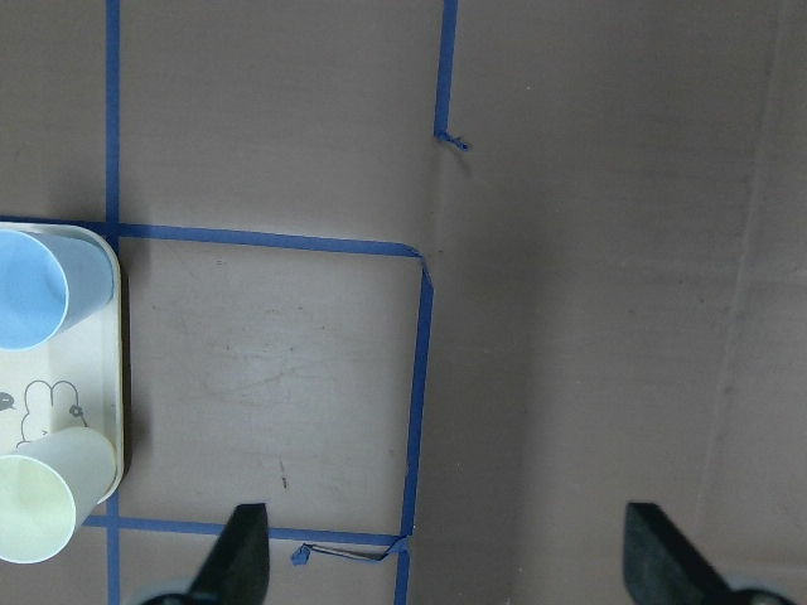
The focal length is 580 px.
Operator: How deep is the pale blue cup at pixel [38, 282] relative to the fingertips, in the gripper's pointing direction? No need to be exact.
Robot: Approx. 28 centimetres.
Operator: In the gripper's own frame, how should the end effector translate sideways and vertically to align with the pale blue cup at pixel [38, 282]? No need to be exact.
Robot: Left by 29 centimetres, up by 4 centimetres.
